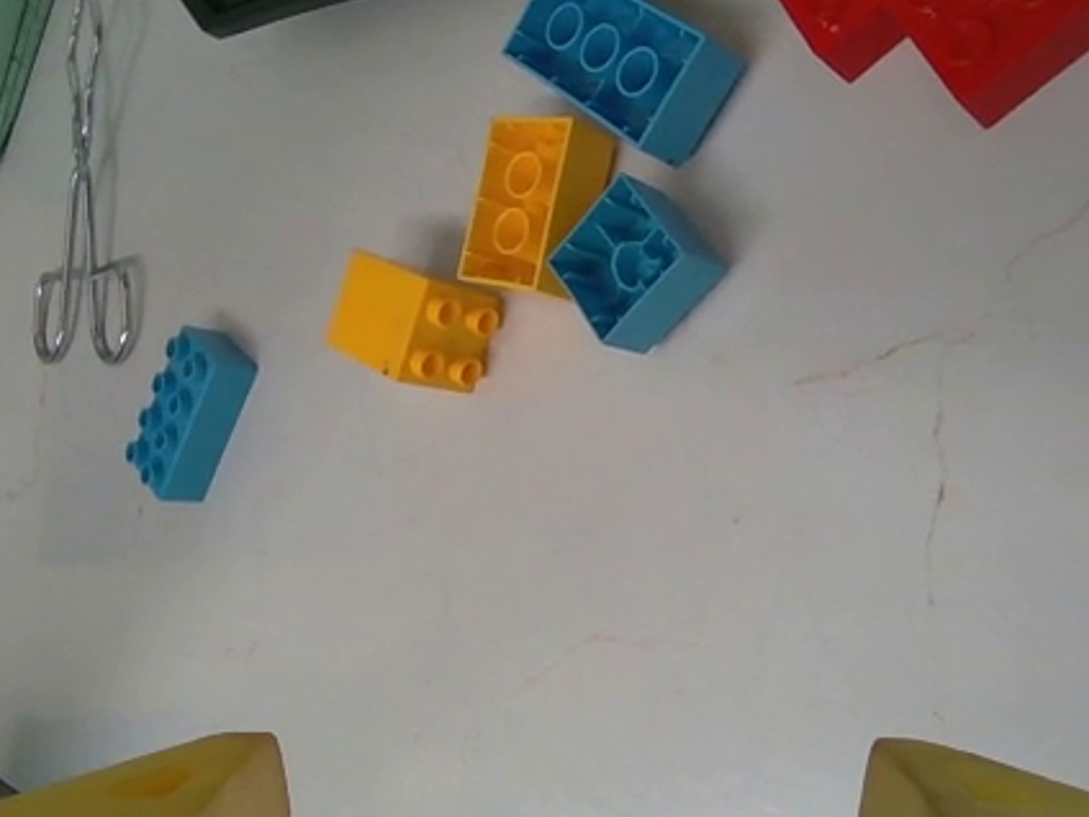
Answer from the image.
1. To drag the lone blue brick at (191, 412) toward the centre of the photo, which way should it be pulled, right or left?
Right
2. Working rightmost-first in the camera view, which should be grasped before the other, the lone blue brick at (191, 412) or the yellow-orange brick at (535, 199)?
The yellow-orange brick
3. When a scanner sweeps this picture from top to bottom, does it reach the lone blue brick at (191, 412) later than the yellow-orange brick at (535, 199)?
Yes
